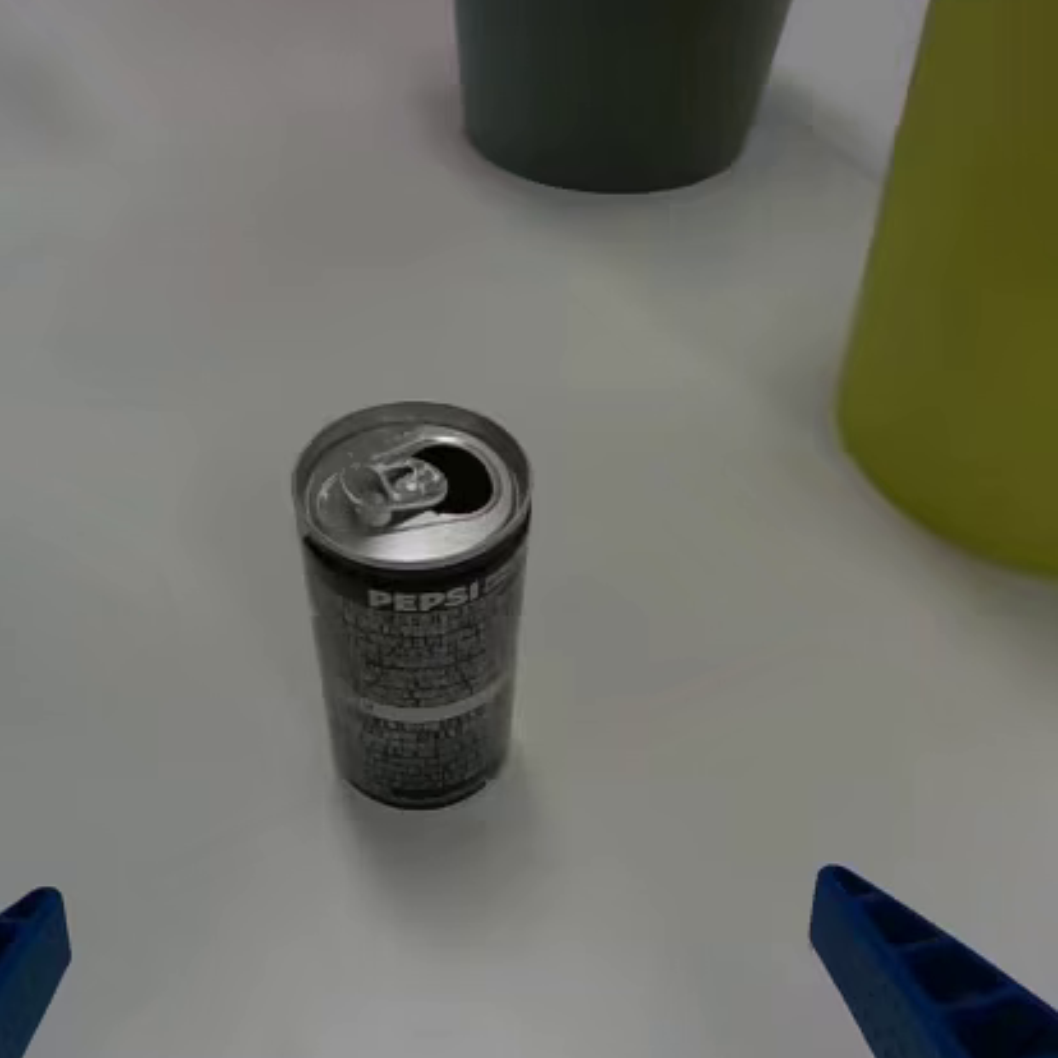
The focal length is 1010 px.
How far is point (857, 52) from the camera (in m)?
0.61
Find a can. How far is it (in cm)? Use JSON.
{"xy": [412, 545], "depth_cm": 20.5}
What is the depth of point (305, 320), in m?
0.43
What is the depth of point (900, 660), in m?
0.32
